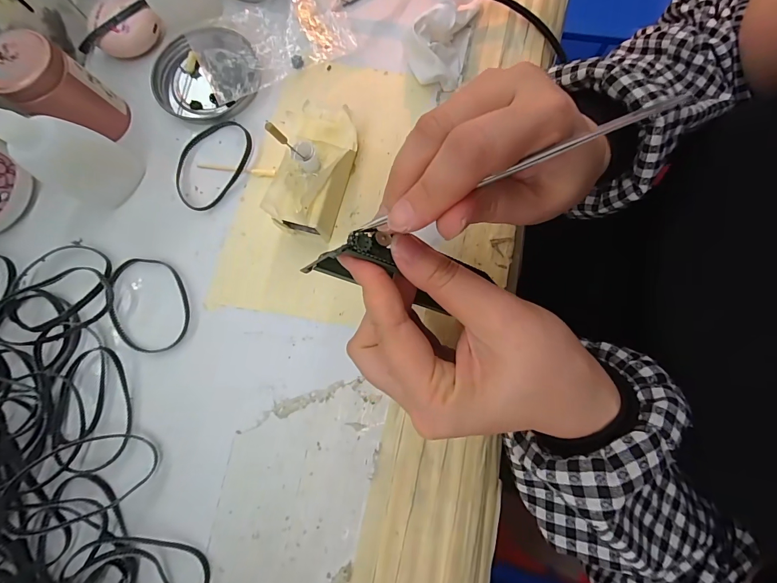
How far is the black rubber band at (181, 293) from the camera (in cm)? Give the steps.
Edges: (149, 259), (149, 354)
Physical size ~ 6.3 cm
Size in the image = 354 - 259 = 95 px
Focal length ~ 370 px
Depth = focal length * physical size / size in the image = 370 * 6.3 / 95 = 24.5 cm
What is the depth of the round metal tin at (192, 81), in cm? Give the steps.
Edges: (158, 55), (240, 112)
Physical size ~ 7.6 cm
Size in the image = sqrt((240 - 158)**2 + (112 - 55)**2) = 100 px
Depth = focal length * physical size / size in the image = 370 * 7.6 / 100 = 28.1 cm
